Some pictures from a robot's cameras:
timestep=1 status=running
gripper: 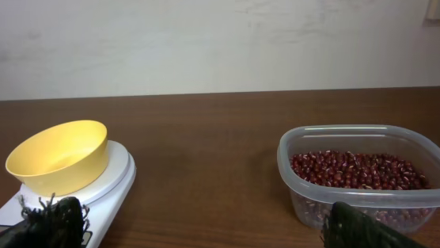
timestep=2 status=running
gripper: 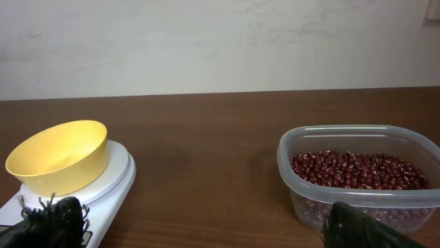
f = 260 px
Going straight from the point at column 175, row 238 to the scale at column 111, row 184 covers four inches.
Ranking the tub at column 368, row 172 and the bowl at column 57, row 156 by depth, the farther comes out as the bowl.
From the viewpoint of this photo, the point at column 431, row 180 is eleven inches away.
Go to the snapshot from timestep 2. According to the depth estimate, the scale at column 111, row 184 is thirteen inches from the camera.
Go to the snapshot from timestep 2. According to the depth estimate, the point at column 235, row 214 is twelve inches from the camera.
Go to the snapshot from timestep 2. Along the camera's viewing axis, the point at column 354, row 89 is twenty-three inches out.
